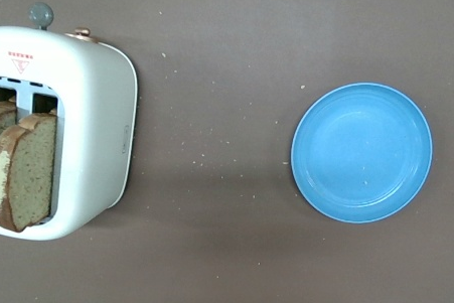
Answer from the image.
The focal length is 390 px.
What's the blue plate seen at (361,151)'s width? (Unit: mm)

Roughly 200 mm

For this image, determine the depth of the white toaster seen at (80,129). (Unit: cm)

Roughly 39.9 cm

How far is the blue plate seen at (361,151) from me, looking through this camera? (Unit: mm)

Roughly 563 mm

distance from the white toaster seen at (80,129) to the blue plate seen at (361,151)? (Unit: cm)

Roughly 36.8 cm

